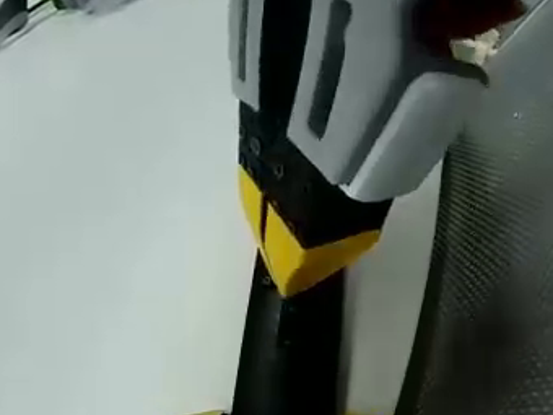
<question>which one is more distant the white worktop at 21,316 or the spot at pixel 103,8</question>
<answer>The spot at pixel 103,8</answer>
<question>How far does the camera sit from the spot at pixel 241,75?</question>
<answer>Roughly 3.8 inches</answer>
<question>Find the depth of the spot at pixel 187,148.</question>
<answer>Roughly 8.1 inches</answer>
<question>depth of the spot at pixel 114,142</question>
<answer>Roughly 8.5 inches</answer>
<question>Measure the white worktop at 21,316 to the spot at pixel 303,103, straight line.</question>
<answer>Roughly 7.1 inches</answer>
